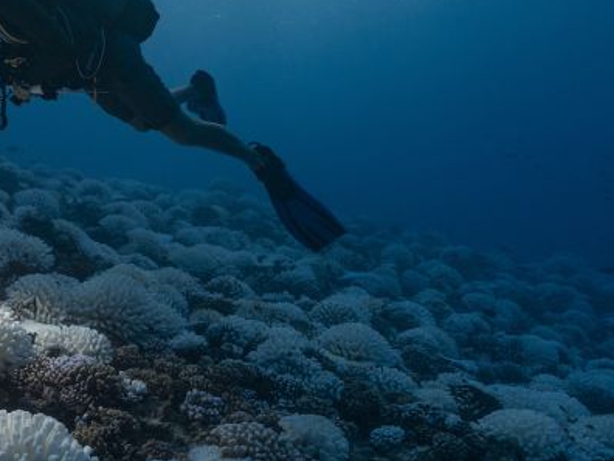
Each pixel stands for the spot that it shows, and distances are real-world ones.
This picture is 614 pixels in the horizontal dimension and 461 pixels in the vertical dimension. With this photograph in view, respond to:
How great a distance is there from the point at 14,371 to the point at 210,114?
720 centimetres

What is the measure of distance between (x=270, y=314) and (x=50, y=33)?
4.72 m

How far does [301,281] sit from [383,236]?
1261 centimetres

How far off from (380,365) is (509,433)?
7.26ft

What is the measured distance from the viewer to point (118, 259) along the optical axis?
31.7 ft

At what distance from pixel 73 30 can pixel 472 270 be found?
19.2m

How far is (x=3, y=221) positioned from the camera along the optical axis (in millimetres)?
9815

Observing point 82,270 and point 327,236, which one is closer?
point 82,270

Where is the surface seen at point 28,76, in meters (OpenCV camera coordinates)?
(-3.27, -1.81, 7.14)

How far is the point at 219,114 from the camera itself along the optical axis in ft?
37.2

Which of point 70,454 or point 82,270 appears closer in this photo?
point 70,454

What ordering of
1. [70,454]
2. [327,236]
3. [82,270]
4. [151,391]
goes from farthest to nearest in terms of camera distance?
1. [327,236]
2. [82,270]
3. [151,391]
4. [70,454]

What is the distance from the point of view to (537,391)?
33.8 feet

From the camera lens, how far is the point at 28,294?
21.7 feet

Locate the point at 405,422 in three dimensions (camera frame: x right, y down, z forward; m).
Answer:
(0.87, 1.93, 6.96)

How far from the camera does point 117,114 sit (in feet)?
27.5

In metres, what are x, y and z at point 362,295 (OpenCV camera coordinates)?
(0.88, 1.30, 13.54)

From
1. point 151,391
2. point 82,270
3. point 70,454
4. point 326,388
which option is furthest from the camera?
point 82,270

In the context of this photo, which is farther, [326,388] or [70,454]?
[326,388]

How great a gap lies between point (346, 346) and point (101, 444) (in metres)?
5.04

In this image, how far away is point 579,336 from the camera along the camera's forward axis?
19.5 meters

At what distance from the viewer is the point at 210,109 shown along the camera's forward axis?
1152 cm

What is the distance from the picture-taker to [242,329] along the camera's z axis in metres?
7.49
